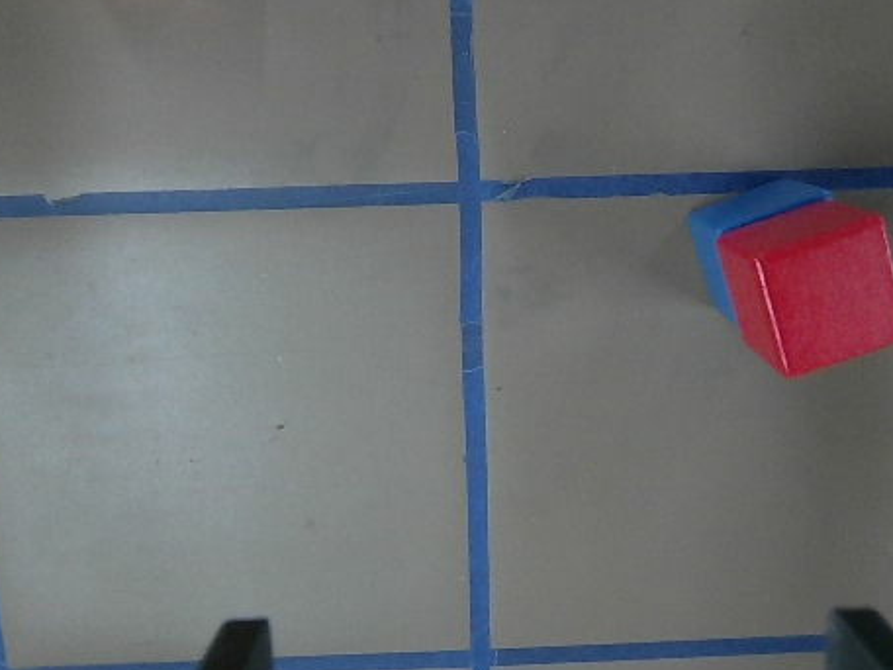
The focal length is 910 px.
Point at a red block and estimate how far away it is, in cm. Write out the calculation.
Pixel: (813, 285)
Edges: (792, 212), (840, 362)
Span in the image = sqrt((840 - 792)^2 + (362 - 212)^2) = 157 px
Physical span ≈ 6.0 cm
Depth = focal length * physical span / span in the image = 910 * 6.0 / 157 = 34.8 cm
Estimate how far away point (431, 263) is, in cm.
41.5
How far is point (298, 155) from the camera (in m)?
0.402
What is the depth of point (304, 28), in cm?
39.0
